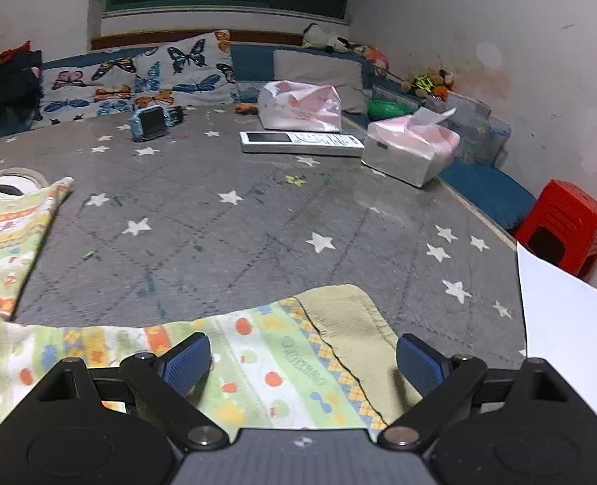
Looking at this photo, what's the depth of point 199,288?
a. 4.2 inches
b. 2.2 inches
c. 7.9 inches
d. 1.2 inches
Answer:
c
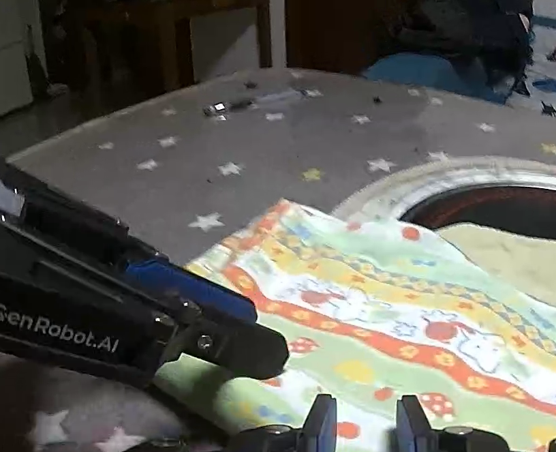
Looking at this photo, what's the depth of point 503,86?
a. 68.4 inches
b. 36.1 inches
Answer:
a
